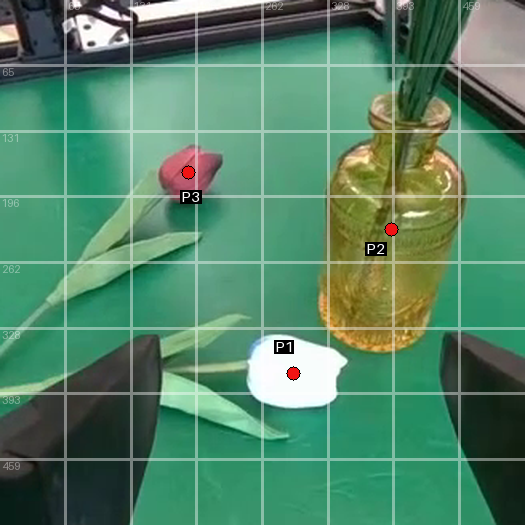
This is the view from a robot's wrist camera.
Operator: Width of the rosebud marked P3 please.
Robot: 0.036 m
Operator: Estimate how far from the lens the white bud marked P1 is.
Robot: 0.252 m
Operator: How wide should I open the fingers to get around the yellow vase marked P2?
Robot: 0.058 m
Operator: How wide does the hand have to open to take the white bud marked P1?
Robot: 0.046 m
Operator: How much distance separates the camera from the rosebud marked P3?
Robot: 0.361 m
